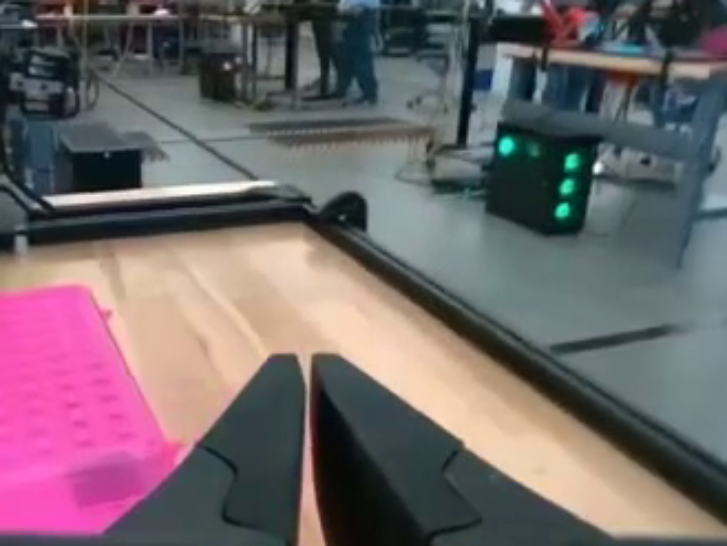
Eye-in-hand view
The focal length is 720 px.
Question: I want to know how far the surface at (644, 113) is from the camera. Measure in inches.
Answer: ~117.1 in

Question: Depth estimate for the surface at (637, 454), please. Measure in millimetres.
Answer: ~442 mm

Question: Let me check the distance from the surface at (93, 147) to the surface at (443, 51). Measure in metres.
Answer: ~3.548 m

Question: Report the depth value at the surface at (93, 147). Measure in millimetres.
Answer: ~2020 mm

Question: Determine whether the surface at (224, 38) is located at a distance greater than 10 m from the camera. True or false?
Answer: false

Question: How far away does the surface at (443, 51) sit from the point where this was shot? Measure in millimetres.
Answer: ~5105 mm

